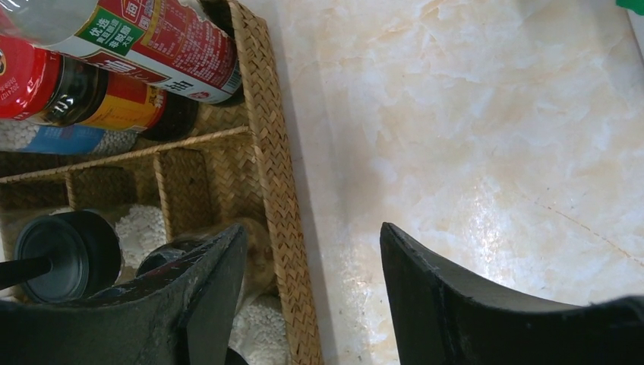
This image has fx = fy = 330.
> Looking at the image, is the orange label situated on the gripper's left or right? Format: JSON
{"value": "left"}
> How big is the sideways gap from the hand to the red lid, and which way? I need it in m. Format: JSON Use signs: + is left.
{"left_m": 0.148}
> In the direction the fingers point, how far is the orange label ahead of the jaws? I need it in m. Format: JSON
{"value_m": 0.112}
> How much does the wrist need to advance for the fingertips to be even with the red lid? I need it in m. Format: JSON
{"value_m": 0.077}
